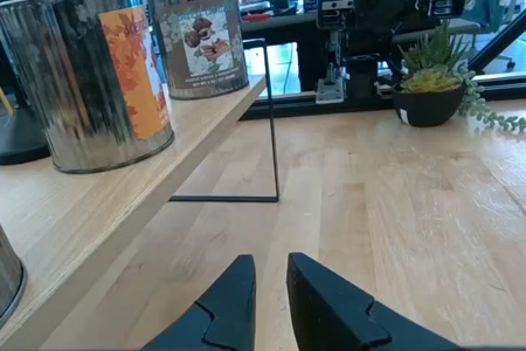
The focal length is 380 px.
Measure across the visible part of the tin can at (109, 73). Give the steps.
Physical size: about 6.8 cm
Edge pixels: (27, 93), (155, 62)
Size in pixels = sqrt((155 - 27)^2 + (93 - 62)^2) = 132 px
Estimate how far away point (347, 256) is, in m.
0.338
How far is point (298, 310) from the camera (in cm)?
9.1
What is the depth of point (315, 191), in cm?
45.2
